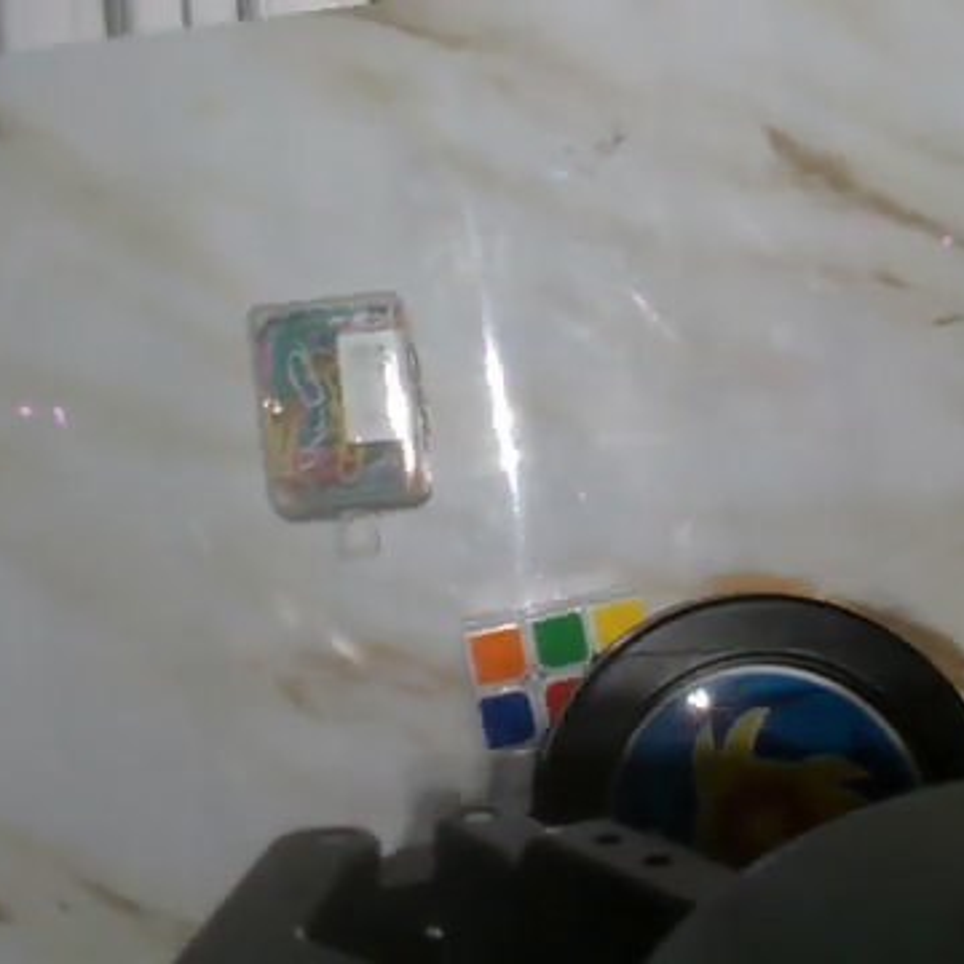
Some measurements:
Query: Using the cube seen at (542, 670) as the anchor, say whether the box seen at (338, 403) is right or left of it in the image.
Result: Left.
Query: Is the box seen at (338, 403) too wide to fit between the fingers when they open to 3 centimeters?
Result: Yes.
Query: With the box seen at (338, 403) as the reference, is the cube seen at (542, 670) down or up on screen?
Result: Down.
